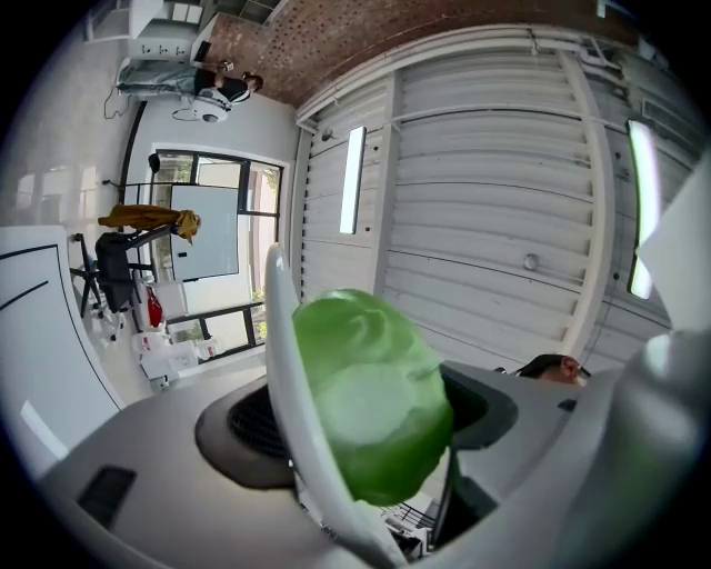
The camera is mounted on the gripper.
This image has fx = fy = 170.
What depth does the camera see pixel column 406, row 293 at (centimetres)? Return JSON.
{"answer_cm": 176}
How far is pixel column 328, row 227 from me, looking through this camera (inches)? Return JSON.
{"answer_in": 95}
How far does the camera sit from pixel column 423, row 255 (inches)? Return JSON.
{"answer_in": 62}
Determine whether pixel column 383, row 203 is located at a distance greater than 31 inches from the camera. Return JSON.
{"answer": true}
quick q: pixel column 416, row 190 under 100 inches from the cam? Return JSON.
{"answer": true}
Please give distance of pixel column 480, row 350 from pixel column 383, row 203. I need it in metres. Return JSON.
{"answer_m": 1.68}
